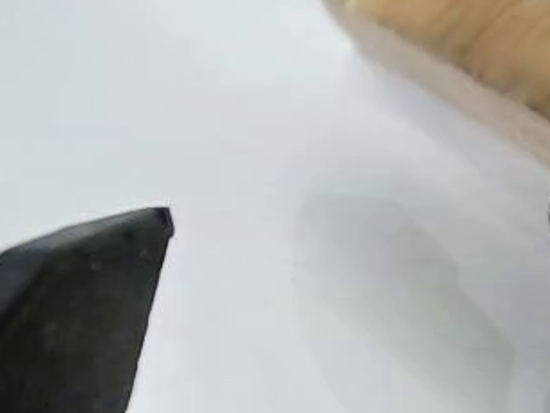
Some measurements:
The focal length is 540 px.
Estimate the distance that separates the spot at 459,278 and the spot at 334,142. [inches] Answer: roughly 1.8 in
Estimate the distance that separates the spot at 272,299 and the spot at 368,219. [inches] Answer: roughly 1.1 in
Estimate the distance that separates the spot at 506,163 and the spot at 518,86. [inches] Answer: roughly 1.1 in
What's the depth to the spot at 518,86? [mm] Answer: roughly 82 mm
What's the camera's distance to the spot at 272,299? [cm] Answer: roughly 12.3 cm
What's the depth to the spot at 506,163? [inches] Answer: roughly 4.1 in
